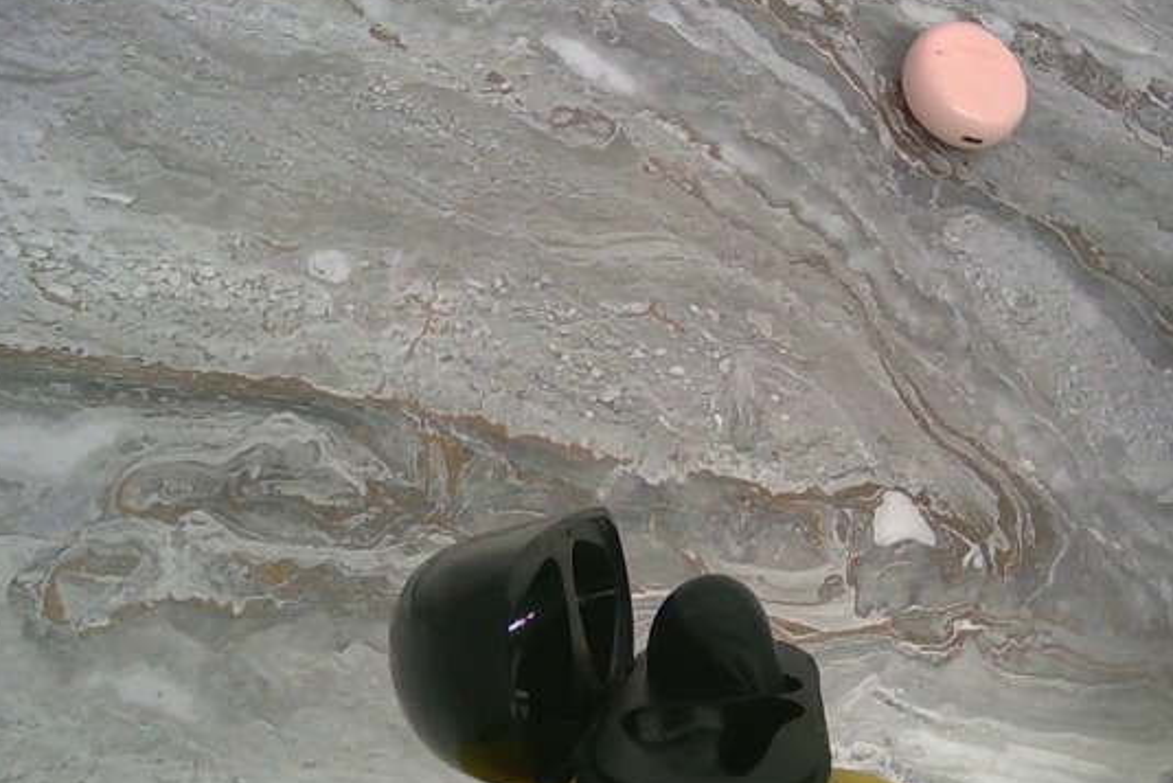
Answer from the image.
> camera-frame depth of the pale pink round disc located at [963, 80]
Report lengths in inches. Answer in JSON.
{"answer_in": 12.3}
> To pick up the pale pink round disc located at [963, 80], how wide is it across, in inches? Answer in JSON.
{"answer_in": 1.9}
